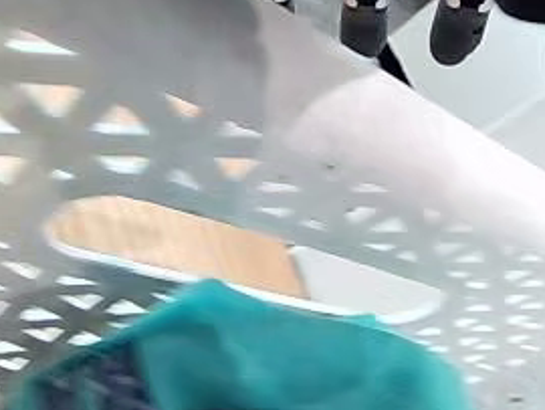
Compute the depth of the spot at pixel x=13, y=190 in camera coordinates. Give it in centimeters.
Somewhere near 11.2 cm.
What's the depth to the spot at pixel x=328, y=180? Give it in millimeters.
Estimated at 119 mm.
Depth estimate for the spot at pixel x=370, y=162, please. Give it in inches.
4.7 in from the camera.
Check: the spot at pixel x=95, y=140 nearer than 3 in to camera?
Nope.
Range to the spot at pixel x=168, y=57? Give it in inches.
3.8 in, roughly.
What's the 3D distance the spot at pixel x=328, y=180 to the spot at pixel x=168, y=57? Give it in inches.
Close to 1.5 in.
